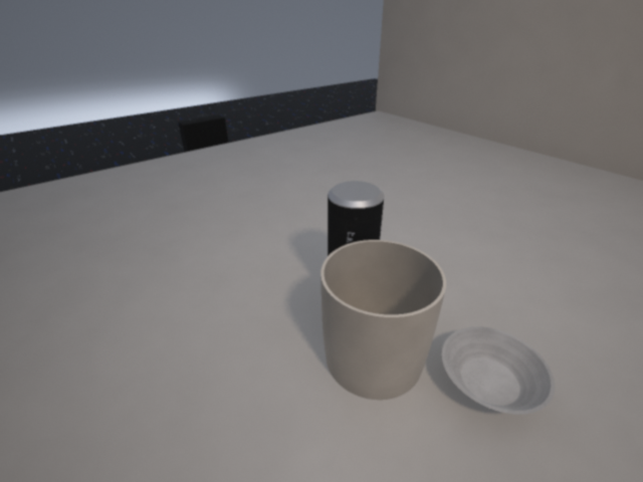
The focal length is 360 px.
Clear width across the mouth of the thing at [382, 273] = 9.3 cm
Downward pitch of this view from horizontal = 33°
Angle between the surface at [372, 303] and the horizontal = 86°
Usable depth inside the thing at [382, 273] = 9.2 cm
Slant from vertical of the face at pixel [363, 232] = 0°
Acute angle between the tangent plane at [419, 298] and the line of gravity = 2°
